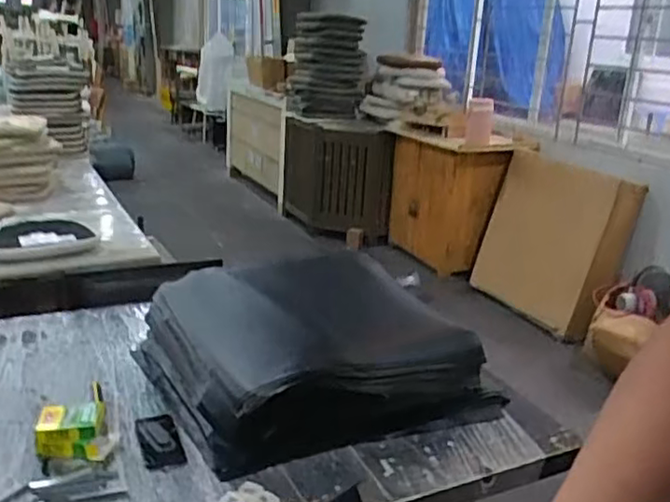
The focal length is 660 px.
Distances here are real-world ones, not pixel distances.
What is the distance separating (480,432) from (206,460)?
0.588 meters

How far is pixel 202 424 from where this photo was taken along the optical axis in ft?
4.369

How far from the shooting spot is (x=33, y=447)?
4.197ft

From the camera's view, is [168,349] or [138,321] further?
[138,321]

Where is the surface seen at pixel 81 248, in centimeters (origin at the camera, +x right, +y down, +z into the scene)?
(-100.7, -0.9, 260.7)

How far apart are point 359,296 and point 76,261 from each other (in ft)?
4.683

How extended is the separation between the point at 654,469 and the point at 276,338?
42.60 inches

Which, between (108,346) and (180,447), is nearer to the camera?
(180,447)

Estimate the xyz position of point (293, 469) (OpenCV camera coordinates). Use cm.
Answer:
(-8.2, 43.0, 128.9)

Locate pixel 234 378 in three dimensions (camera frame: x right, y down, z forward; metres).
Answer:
(-0.192, 0.244, 1.256)

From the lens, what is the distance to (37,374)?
1.538 meters

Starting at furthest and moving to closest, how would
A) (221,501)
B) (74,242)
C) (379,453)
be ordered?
1. (74,242)
2. (379,453)
3. (221,501)

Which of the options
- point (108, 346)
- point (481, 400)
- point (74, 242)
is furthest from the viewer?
point (74, 242)

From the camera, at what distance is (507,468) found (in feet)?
4.366

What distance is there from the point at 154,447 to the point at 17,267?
1482 millimetres

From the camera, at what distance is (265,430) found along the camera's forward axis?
4.059ft

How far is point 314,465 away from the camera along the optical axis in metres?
1.301

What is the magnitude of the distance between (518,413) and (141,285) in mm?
1202

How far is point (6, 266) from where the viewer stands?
246.0 cm

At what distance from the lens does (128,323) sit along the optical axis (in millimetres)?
1811

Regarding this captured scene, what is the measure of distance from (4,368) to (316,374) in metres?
0.818

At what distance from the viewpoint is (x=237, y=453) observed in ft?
4.110

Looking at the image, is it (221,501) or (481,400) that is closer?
(221,501)
